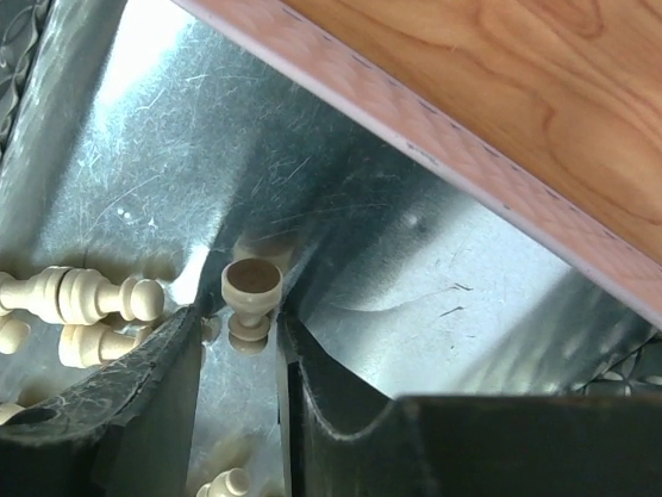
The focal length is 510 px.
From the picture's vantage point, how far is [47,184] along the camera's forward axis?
0.132 metres

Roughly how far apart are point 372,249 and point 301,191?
0.080 ft

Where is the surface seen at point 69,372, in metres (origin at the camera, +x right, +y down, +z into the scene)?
(-0.090, 0.043, 0.165)

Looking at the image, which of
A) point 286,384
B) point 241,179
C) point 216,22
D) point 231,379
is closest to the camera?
point 216,22

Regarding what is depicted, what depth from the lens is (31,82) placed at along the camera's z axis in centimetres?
11.8

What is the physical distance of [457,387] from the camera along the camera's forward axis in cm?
16.0

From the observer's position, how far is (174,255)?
0.142 metres

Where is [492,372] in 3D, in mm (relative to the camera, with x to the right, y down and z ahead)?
(46, 36, 156)

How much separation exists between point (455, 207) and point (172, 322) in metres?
0.076

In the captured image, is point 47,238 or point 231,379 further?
point 231,379

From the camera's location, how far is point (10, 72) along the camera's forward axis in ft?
0.360

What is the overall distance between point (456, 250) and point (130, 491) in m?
0.098

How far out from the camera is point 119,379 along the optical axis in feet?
0.284

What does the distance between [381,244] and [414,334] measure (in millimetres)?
31

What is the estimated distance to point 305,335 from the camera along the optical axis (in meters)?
0.118

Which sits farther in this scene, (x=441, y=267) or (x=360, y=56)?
(x=441, y=267)

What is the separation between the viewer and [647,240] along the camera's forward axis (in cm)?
13.6

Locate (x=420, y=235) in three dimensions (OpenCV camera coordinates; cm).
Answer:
(2.2, -0.3, 13.6)

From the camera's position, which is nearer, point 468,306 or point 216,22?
point 216,22

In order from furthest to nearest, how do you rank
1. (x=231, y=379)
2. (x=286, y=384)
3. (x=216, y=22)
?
(x=231, y=379), (x=286, y=384), (x=216, y=22)

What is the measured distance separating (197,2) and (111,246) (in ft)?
0.302

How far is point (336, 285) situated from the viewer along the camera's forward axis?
0.145 m

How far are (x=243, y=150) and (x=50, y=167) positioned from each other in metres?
0.054
